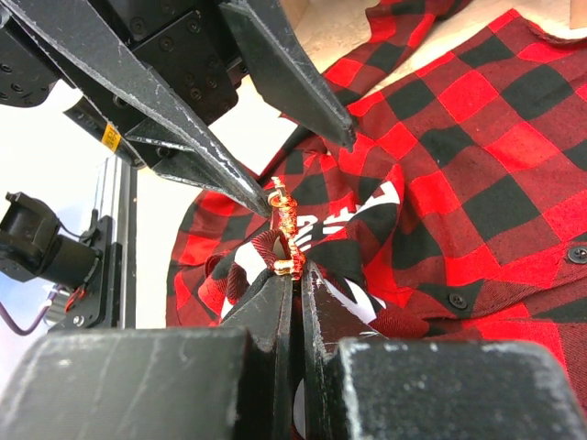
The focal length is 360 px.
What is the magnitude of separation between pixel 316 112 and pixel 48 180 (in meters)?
0.764

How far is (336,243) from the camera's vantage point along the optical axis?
193 mm

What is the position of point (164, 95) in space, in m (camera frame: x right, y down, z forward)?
(-0.048, -0.046, 0.126)

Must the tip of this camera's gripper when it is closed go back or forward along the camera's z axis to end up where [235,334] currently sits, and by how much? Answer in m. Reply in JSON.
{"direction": "back", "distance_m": 0.113}

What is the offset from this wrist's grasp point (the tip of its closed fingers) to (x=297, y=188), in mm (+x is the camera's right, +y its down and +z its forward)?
(-2, -56, 216)

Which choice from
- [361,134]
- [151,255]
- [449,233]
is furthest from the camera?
[151,255]

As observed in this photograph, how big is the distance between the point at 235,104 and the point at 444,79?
243mm

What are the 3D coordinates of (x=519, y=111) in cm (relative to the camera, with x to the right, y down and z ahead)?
(17.6, -9.2, 28.6)

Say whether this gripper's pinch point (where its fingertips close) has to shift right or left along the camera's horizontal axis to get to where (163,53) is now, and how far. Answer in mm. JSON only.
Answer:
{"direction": "left", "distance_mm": 59}

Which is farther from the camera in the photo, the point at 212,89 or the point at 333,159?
the point at 333,159

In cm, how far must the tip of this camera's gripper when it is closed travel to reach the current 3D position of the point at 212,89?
10.1

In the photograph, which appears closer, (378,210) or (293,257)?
(293,257)

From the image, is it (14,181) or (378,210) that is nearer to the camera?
(378,210)

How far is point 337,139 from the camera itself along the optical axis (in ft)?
0.479

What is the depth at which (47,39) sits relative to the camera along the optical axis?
0.118 m

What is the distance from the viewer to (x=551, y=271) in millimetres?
219

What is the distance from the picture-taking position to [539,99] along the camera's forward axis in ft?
0.922

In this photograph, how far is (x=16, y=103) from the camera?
0.225 metres

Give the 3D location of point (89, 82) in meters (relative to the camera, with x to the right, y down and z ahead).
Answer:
(-0.083, -0.056, 0.140)

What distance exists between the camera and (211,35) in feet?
0.545

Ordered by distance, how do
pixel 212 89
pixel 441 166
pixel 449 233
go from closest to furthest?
1. pixel 212 89
2. pixel 449 233
3. pixel 441 166

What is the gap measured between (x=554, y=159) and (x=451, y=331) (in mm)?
144

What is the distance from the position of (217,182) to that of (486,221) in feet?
0.647

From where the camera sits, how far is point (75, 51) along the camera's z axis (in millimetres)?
118

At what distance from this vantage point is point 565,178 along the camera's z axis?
241 mm

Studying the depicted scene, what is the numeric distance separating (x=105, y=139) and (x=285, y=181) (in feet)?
1.168

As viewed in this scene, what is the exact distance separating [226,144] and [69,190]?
0.439m
